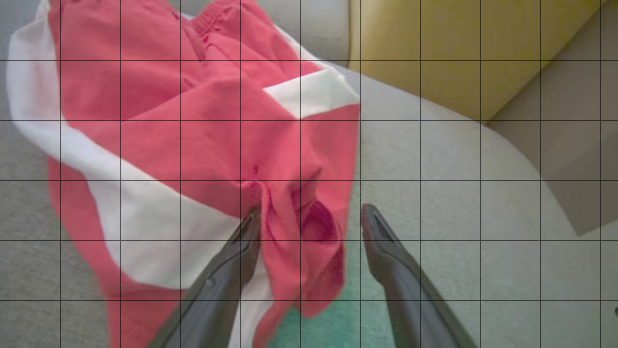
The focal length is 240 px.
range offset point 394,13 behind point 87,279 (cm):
26.8
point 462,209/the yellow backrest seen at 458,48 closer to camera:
point 462,209
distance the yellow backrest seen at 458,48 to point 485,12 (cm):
5.6
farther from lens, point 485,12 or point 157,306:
point 485,12
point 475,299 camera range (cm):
16.2
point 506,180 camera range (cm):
27.5
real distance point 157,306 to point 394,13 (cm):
48.0
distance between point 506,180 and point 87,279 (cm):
38.0
